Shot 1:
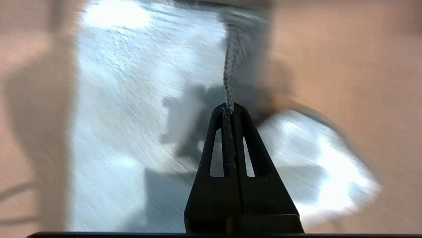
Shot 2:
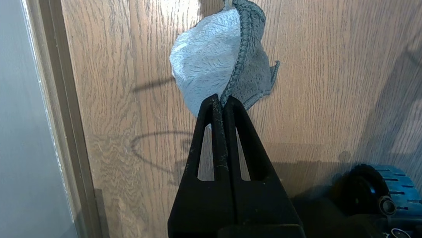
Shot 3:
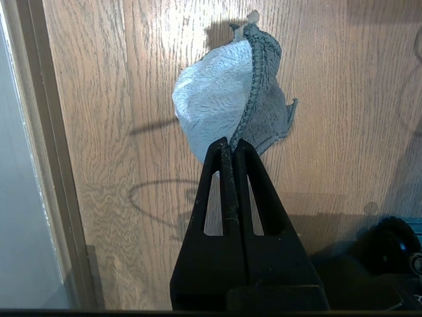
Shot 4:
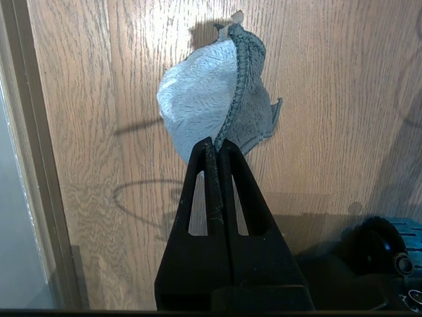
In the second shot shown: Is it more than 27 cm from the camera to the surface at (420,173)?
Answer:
yes
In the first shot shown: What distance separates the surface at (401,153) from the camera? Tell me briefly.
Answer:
About 15.4 cm from the camera.
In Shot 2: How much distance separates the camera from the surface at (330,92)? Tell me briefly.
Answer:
Estimated at 50.1 cm.
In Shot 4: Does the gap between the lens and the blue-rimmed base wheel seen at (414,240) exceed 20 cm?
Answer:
yes
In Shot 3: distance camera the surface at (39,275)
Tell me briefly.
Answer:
49.7 cm from the camera.
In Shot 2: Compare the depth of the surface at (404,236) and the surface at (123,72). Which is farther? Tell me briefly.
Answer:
The surface at (123,72) lies farther out.
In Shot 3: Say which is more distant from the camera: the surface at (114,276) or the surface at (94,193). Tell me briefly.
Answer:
The surface at (114,276) is the more distant one.
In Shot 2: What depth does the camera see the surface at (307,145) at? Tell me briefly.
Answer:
Depth: 55.3 cm.
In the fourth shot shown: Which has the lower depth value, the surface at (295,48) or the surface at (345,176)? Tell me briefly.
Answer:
That would be the surface at (295,48).
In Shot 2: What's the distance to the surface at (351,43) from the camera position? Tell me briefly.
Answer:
Roughly 46.1 cm.
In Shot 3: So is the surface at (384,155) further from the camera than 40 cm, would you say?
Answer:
yes
